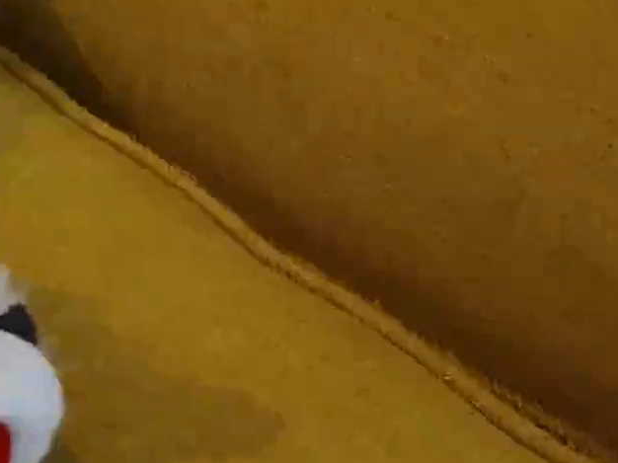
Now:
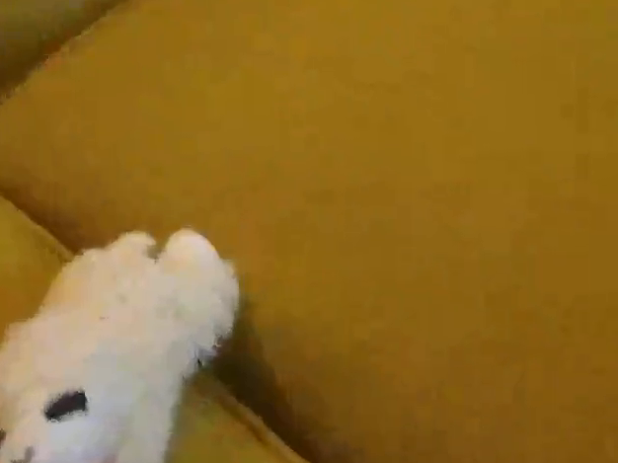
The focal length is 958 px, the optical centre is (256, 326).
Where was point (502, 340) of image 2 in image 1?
out of view
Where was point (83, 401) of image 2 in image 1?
out of view
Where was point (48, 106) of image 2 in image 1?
out of view
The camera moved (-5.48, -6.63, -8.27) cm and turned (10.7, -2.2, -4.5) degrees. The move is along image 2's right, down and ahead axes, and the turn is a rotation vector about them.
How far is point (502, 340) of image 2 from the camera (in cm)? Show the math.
In image 1: out of view, so can't triangulate
Depth by eye ≈ 37.7 cm
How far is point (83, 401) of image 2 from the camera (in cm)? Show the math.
In image 1: out of view, so can't triangulate
Depth by eye ≈ 32.6 cm
